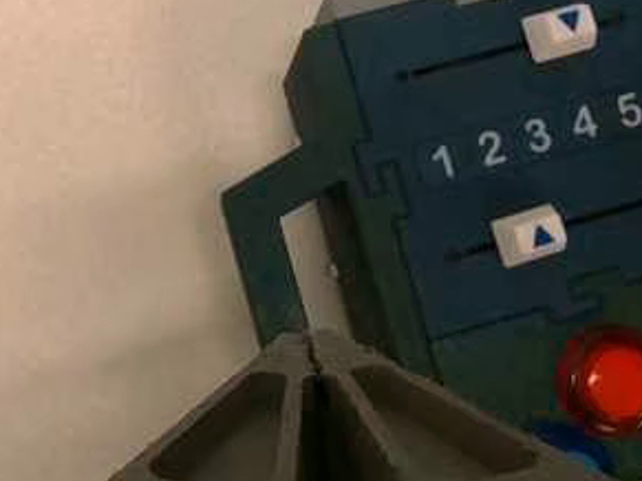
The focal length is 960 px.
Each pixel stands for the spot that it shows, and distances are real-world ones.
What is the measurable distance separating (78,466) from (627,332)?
20.0 centimetres

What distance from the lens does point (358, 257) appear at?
0.962 feet

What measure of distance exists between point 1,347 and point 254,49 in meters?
0.149

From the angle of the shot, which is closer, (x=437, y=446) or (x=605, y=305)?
(x=437, y=446)

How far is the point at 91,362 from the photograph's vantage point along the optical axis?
0.356m

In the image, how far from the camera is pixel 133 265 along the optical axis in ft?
1.179

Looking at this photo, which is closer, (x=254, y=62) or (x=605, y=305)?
(x=605, y=305)

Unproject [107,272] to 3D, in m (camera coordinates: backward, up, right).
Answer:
(-0.358, -0.012, -0.081)

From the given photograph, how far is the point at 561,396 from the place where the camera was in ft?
0.949

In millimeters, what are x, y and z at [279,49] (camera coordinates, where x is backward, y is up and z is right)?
(-371, 75, -17)

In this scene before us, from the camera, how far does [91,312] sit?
357mm

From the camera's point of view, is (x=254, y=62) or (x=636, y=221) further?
(x=254, y=62)

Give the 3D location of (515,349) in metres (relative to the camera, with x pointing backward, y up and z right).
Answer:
(-0.289, -0.032, 0.057)

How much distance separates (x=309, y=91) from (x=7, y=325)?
0.147m

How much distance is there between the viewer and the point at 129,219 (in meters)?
0.360

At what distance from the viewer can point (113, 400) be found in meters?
0.356

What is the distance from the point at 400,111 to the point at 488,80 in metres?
0.029

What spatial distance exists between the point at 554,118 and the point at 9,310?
20.6cm

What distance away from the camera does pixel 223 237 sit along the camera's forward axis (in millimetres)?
365

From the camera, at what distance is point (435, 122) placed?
0.289 m

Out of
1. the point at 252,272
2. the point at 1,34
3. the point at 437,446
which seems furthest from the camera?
the point at 1,34

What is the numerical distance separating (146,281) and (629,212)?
0.173 metres

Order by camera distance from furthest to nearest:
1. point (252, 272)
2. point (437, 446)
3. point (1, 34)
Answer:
1. point (1, 34)
2. point (252, 272)
3. point (437, 446)
